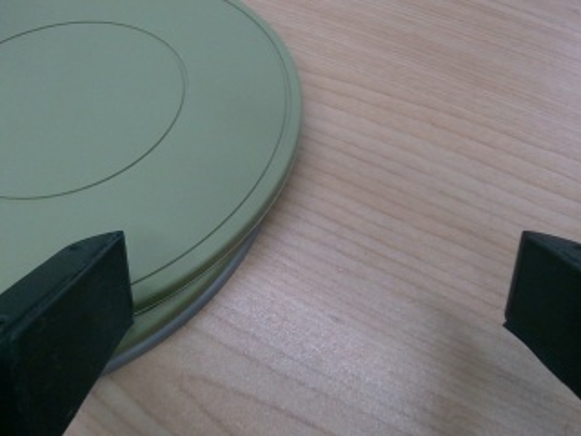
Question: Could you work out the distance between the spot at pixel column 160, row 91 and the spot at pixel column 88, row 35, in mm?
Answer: 48 millimeters

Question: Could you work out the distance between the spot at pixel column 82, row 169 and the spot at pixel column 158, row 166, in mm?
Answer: 19 millimeters

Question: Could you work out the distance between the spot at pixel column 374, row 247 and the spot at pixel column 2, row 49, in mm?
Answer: 143 millimeters

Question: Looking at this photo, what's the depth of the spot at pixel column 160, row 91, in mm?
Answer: 119 millimeters

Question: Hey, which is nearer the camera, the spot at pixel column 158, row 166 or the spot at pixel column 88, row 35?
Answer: the spot at pixel column 158, row 166

